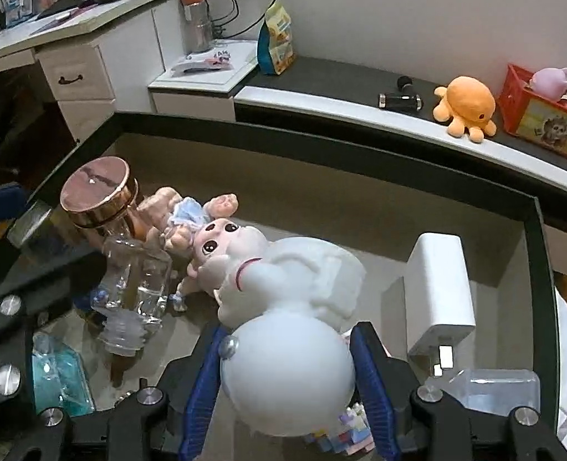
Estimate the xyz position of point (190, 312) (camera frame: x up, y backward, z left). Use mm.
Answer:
(-43, -174, 49)

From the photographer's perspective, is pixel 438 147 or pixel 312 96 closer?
pixel 438 147

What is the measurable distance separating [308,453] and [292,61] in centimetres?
116.6

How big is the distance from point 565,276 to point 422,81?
0.89m

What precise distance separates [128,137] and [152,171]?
0.03 meters

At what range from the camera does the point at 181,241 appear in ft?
0.51

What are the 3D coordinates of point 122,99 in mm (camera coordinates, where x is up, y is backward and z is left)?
(392, -877, 474)

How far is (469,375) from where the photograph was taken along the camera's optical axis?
0.10 m

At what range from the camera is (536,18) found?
682 mm

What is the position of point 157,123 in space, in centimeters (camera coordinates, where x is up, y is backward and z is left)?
(7.2, -20.9, 8.4)

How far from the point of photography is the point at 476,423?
0.06 m

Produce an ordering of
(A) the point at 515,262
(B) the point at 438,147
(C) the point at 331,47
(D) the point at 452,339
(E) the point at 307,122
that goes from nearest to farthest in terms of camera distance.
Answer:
(D) the point at 452,339 < (A) the point at 515,262 < (B) the point at 438,147 < (E) the point at 307,122 < (C) the point at 331,47

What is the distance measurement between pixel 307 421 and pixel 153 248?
0.11m

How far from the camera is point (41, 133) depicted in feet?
5.44

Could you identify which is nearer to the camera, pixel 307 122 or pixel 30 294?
pixel 30 294

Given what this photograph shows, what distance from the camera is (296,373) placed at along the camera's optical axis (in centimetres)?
9.0

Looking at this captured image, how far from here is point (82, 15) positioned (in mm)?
723

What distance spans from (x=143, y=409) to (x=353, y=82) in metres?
1.06

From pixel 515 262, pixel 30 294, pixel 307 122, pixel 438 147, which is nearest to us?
pixel 30 294

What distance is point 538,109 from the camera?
0.73m

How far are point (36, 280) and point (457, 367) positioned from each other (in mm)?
189

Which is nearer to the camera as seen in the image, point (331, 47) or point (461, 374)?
point (461, 374)

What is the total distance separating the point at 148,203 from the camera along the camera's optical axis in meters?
0.16
